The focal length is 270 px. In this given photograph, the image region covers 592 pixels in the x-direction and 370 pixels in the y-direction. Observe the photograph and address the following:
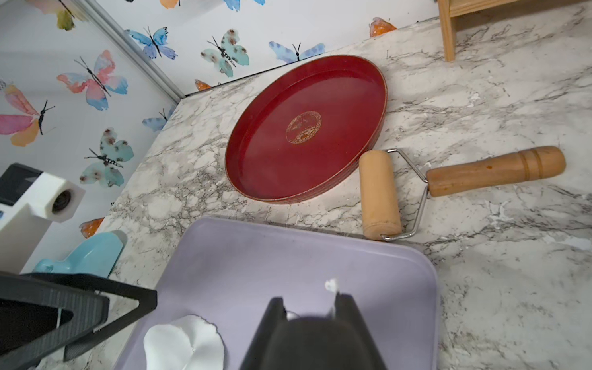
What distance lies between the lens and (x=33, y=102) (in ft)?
1.977

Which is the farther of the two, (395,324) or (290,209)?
(290,209)

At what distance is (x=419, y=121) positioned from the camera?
356 mm

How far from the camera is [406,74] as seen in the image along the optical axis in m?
0.413

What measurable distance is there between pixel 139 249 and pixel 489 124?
0.590m

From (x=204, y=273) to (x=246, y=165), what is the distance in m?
0.181

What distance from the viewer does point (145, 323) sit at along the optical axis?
40.7cm

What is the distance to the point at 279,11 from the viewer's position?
55.8cm

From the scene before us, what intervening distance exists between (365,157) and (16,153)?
0.731 meters

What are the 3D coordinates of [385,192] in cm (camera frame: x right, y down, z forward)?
(9.8, 0.7, 28.9)

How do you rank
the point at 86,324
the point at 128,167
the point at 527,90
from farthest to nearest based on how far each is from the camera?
1. the point at 128,167
2. the point at 527,90
3. the point at 86,324

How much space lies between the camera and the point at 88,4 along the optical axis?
0.658m

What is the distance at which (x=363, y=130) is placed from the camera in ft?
1.290

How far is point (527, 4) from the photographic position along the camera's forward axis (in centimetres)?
36.5

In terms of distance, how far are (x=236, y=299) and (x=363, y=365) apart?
314 millimetres

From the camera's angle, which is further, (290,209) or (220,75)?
(220,75)

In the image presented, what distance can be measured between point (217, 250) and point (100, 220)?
48.8cm

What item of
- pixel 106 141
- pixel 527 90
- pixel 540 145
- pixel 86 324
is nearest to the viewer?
pixel 86 324

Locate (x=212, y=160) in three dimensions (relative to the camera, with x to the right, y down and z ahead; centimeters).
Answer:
(-17.3, -5.0, 55.9)

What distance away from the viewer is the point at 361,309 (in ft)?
0.900

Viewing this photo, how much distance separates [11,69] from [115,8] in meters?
0.263

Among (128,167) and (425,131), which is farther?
(128,167)

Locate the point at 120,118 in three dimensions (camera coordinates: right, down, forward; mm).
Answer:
(-488, -175, 748)
